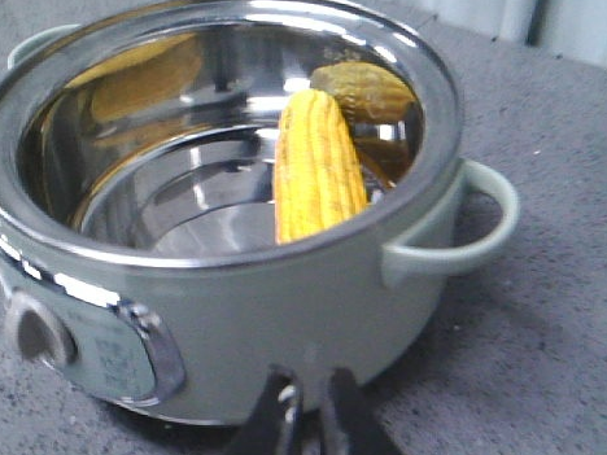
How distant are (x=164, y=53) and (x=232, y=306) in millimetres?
209

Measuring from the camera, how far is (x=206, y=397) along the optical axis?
28.6 centimetres

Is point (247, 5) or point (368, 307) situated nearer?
point (368, 307)

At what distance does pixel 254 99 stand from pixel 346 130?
0.077 metres

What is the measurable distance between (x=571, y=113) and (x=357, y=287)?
35.9 centimetres

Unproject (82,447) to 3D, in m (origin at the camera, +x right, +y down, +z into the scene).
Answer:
(-0.115, 0.115, 0.331)

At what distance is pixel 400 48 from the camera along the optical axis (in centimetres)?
35.5

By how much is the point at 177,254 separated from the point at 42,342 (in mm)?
90

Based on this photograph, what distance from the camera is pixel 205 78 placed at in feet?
1.343

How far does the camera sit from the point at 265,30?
1.306 feet

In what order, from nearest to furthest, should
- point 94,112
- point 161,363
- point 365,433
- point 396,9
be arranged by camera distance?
point 365,433
point 161,363
point 94,112
point 396,9

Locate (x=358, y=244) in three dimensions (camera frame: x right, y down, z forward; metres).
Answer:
(0.022, 0.007, 0.249)

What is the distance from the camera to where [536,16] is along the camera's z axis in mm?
594

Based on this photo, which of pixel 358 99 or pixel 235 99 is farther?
pixel 235 99

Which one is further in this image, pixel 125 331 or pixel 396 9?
pixel 396 9

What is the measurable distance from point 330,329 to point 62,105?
20.1cm

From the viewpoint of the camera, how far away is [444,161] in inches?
10.94

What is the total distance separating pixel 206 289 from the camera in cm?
24.2

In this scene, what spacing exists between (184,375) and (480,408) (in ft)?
0.533

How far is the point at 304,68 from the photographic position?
1.310ft

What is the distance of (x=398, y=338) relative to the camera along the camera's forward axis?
1.029ft

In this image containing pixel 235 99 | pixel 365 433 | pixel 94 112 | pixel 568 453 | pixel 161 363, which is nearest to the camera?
pixel 365 433

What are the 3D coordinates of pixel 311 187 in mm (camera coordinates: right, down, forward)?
(4, -20, 318)
